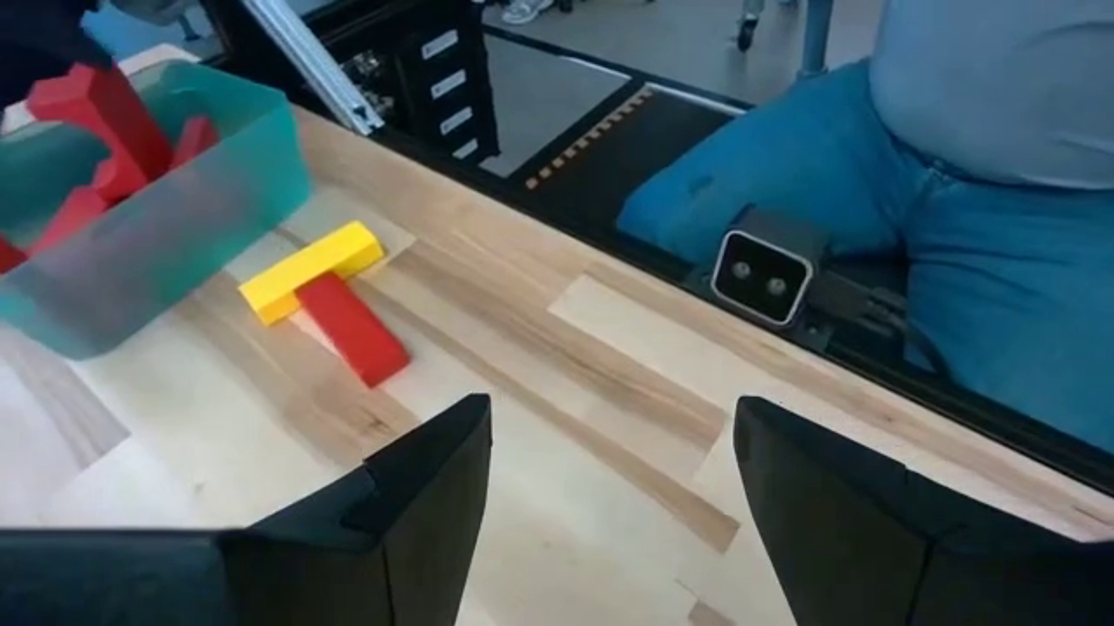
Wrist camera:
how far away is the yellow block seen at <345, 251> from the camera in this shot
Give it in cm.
32.3 centimeters
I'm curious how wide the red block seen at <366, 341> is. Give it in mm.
24 millimeters
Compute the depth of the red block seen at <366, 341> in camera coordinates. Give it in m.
0.280 meters
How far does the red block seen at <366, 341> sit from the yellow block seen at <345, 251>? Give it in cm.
7.1 centimeters
